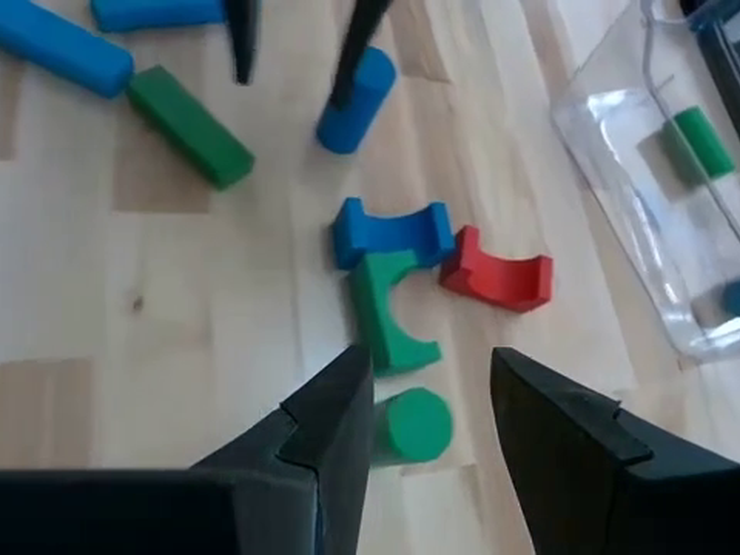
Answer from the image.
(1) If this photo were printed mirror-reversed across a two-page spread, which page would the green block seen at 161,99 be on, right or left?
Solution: right
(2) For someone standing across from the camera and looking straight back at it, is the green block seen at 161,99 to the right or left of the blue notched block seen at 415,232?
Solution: right
